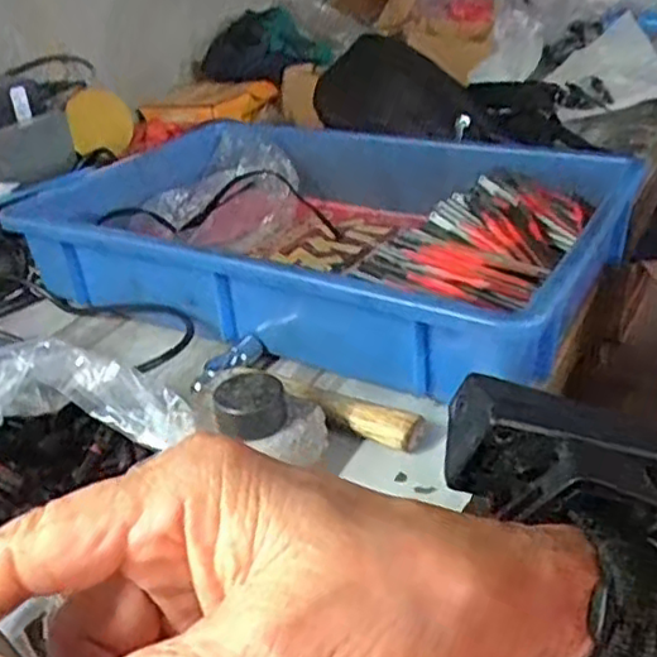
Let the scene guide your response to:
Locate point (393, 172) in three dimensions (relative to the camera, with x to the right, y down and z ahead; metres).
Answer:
(0.062, -0.148, 0.728)

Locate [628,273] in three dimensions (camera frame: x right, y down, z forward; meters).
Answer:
(0.617, -0.113, 1.575)

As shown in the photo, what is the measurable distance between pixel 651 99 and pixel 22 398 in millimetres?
945

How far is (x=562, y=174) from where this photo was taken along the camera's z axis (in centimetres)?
63.2

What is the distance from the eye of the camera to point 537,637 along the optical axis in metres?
0.17

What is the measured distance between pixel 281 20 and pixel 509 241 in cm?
62.1

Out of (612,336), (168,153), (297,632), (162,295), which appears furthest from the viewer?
(612,336)

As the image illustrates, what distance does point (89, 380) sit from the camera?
41.6 cm

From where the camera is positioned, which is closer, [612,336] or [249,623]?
[249,623]

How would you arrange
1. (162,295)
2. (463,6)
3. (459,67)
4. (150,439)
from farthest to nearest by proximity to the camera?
(463,6)
(459,67)
(162,295)
(150,439)

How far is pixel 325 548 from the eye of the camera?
0.523ft

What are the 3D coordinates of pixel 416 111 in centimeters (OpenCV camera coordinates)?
(9.9, -24.5, 87.0)

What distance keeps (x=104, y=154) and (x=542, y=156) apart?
43.3 centimetres

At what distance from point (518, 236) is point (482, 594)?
15.95 inches

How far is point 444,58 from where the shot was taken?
1.17 meters

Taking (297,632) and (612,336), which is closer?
(297,632)

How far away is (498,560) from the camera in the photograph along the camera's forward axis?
172mm

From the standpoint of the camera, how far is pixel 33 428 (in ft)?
1.40

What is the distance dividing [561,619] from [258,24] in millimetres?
970

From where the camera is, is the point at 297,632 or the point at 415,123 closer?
the point at 297,632

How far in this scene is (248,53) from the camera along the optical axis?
1037 millimetres

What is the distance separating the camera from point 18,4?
78.4cm

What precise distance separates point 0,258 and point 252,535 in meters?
0.54
